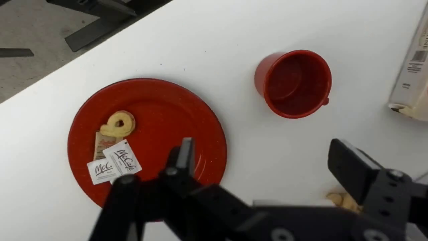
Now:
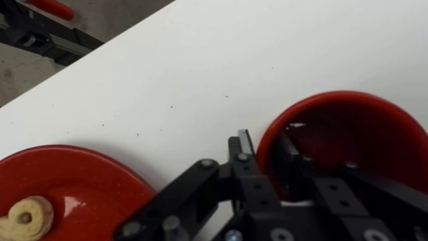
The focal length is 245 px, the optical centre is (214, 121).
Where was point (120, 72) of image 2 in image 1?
[170, 30]
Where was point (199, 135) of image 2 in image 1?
[221, 68]
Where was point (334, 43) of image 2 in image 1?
[296, 14]
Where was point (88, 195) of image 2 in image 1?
[155, 107]
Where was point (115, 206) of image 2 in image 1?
[173, 112]
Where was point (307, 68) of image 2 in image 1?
[281, 29]
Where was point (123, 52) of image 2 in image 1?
[171, 15]
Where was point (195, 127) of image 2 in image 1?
[219, 64]
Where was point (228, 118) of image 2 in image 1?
[238, 58]
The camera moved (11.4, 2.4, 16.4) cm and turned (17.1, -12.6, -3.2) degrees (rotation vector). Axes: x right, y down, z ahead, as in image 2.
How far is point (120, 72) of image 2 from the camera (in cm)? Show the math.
Same point in image 1: (170, 30)
Lens distortion: small
Without the rotation = (170, 30) rotated by (-17.1, 12.6, 3.2) degrees = (229, 107)
Shift in x = 229 - 120 = 109 px
Pixels from centre = 229 - 214 = 15 px
Depth = (focal length × move right - pixels from centre × move ahead) / shift = (245 × 11.4 - 15 × 16.4) / 109 = (2793 - 246) / 109 = 2547 / 109 = 23.4 cm
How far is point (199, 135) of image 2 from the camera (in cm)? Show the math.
Same point in image 1: (221, 68)
Lens distortion: small
Without the rotation = (221, 68) rotated by (-17.1, 12.6, 3.2) degrees = (277, 144)
Shift in x = 277 - 199 = 78 px
Pixels from centre = 277 - 214 = 63 px
Depth = (focal length × move right - pixels from centre × move ahead) / shift = (245 × 11.4 - 63 × 16.4) / 78 = (2793 - 1033.2) / 78 = 1759.8 / 78 = 22.6 cm
